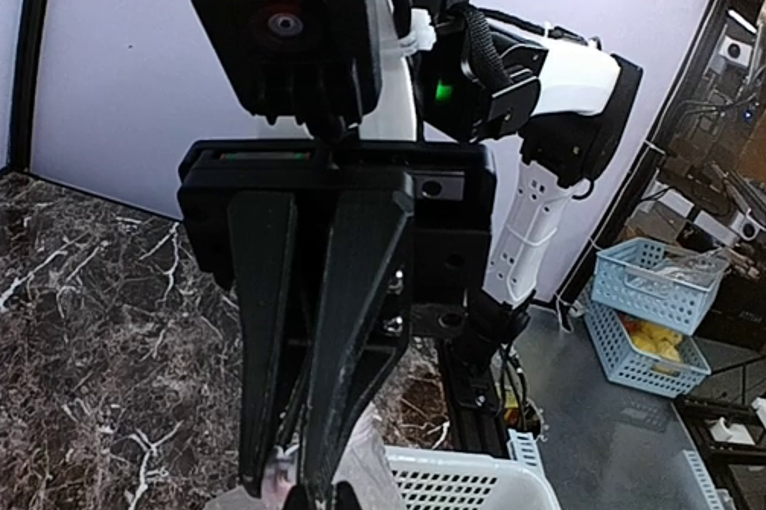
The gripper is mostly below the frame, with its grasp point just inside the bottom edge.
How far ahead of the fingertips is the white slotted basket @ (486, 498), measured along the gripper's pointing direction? About 22.4 cm, forward only.
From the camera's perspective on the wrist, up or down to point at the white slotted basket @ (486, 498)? Needs to go down.
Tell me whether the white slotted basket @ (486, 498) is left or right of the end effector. Right!
